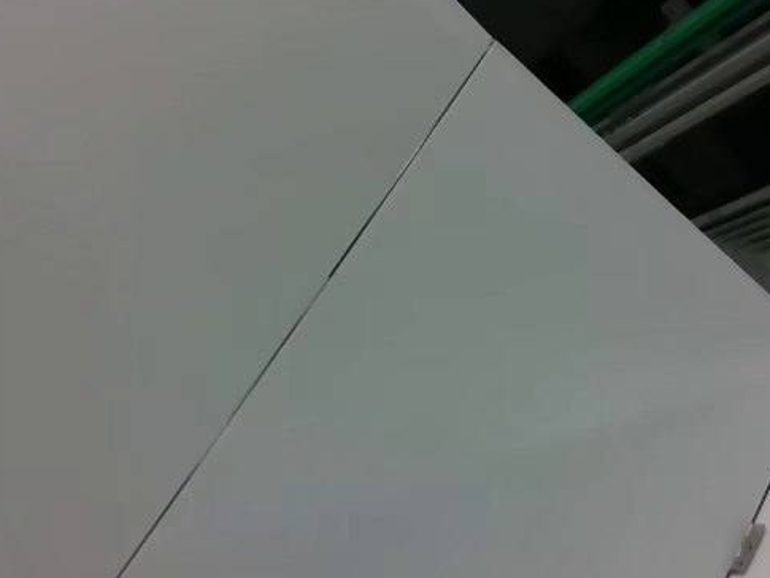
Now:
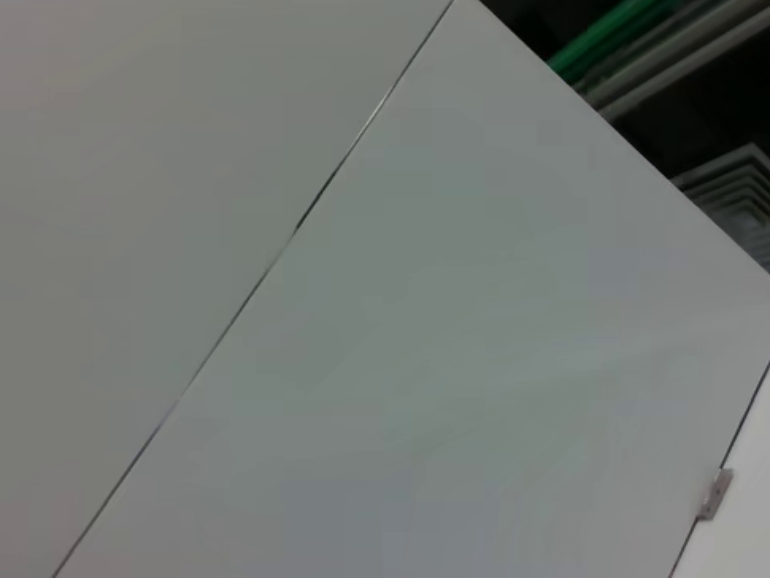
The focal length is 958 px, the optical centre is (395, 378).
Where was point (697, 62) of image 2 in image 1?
[724, 102]
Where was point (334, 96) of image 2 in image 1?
[366, 149]
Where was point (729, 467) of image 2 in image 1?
[761, 523]
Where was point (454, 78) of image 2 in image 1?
[485, 131]
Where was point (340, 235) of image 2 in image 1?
[370, 287]
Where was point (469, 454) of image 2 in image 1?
[497, 508]
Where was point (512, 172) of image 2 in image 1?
[541, 224]
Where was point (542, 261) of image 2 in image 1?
[571, 312]
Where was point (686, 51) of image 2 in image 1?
[713, 91]
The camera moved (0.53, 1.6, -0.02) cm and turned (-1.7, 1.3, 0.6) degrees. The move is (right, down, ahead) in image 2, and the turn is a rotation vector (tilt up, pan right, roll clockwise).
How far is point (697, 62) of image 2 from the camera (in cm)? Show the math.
Match in image 1: (724, 102)
Lens distortion: small
With the camera's turn undone = (724, 102) rotated by (1.7, -1.3, -0.6) degrees = (700, 70)
Parallax in y = 70 - 62 = 8 px, too small to triangulate
Depth: about 228.9 cm
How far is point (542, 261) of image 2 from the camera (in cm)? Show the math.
Match in image 1: (571, 312)
Lens distortion: small
With the camera's turn undone = (571, 312) rotated by (1.7, -1.3, -0.6) degrees = (548, 282)
Parallax in y = 282 - 261 = 21 px
Pixels from centre = 282 - 378 = -96 px
Depth = (focal length * move down - pixels from centre * move ahead) / parallax = (958 * 1.6 - (-96) * (-0.02)) / 21 = (1532.8 - 1.92) / 21 = 1530.88 / 21 = 72.9 cm
